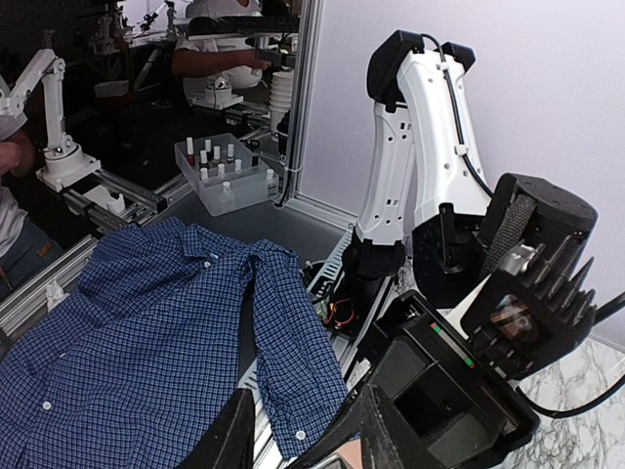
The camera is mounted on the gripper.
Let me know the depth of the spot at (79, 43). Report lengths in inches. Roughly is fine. about 86 inches
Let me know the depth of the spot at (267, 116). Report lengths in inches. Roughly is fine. about 45 inches
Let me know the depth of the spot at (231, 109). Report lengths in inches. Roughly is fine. about 47 inches
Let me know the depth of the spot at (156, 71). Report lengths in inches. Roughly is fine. about 115 inches
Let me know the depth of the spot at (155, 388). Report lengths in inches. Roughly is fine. about 16 inches
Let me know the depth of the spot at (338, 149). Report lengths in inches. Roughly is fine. about 28 inches
